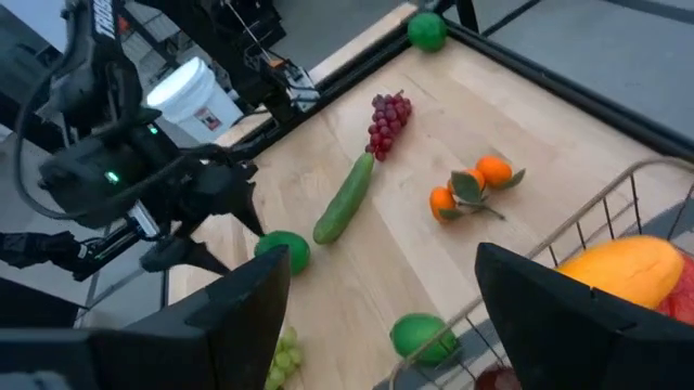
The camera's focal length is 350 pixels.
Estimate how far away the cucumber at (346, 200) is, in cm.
55.2
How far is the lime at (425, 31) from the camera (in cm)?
65.4
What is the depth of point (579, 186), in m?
0.401
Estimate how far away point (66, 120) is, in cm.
35.7
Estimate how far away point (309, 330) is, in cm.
46.5
